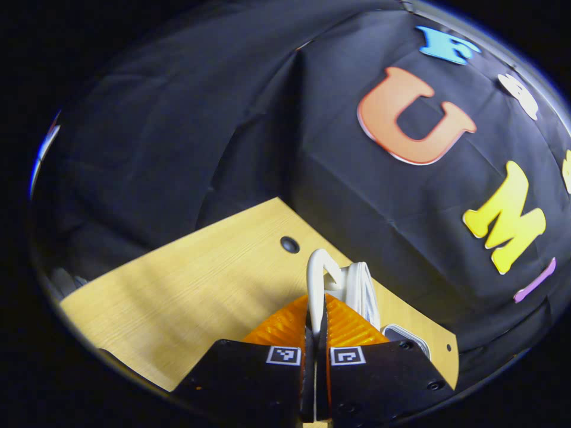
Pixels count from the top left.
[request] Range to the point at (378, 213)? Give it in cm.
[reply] approximately 41.6 cm
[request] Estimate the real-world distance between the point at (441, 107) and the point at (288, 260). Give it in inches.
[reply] approximately 21.7 in
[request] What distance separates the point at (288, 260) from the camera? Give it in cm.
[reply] approximately 36.7 cm
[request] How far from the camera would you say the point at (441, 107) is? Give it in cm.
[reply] approximately 26.7 cm
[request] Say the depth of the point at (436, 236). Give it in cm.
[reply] approximately 36.5 cm
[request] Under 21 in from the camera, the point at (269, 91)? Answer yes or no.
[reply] yes
